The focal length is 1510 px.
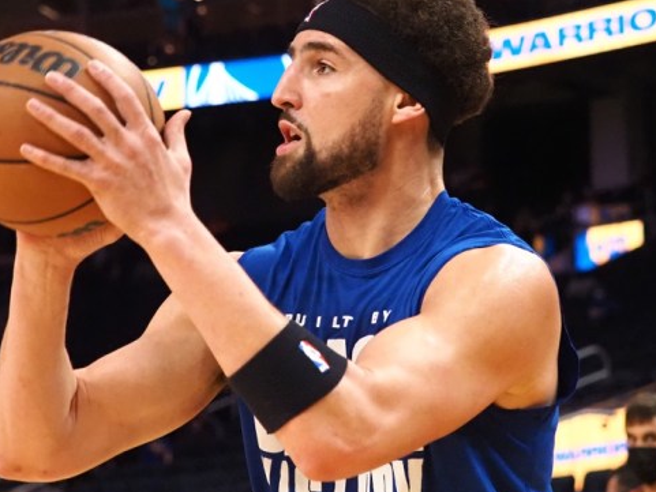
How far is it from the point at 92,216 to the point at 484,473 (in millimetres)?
787

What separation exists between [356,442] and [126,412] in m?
0.74

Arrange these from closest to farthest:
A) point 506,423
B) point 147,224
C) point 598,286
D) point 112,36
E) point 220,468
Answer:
point 147,224, point 506,423, point 220,468, point 598,286, point 112,36

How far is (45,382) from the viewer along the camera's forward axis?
264 centimetres

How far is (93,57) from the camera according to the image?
91.9 inches

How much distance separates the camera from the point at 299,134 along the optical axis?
2709 millimetres

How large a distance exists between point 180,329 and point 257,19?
21.1 metres

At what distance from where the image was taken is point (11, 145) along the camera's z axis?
2.29m

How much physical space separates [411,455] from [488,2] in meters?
17.9

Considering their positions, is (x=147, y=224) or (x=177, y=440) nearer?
(x=147, y=224)

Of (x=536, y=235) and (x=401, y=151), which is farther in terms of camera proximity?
(x=536, y=235)

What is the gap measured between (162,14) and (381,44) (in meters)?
22.2

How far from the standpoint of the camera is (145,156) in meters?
2.17

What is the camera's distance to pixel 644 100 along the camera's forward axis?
72.4 ft

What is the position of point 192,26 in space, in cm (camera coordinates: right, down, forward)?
(-190, -309, 2125)

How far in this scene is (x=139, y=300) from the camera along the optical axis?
2148cm

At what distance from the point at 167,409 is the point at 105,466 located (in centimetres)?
1377

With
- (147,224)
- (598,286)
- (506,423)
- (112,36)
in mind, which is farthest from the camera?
(112,36)

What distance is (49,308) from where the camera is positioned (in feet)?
8.50

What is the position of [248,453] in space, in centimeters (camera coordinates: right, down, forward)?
(-15, 39, 282)

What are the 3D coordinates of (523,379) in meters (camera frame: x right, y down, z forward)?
(0.33, 0.23, 2.56)

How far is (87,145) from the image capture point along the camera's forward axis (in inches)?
84.4

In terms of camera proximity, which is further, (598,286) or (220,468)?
(598,286)
